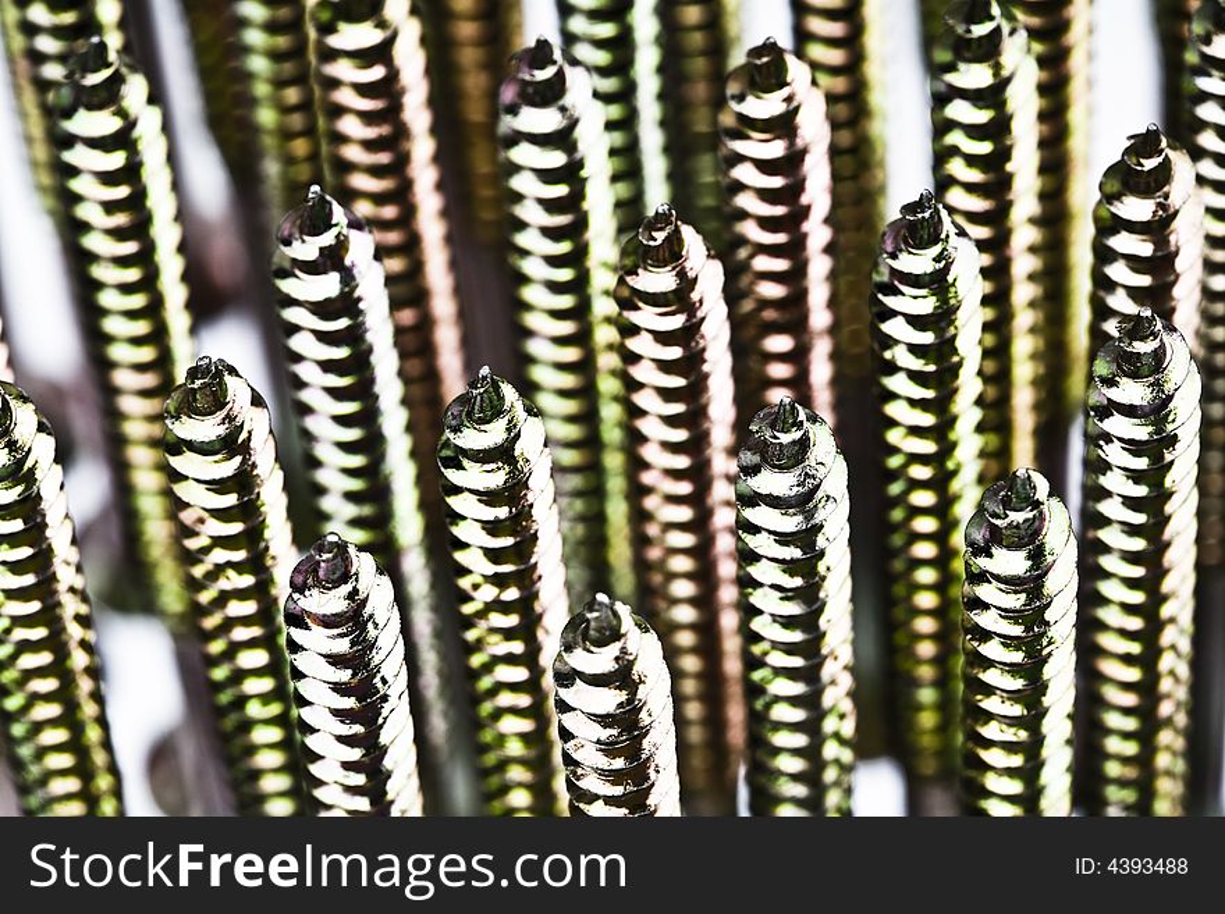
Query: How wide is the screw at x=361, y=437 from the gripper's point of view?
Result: 0.4 cm
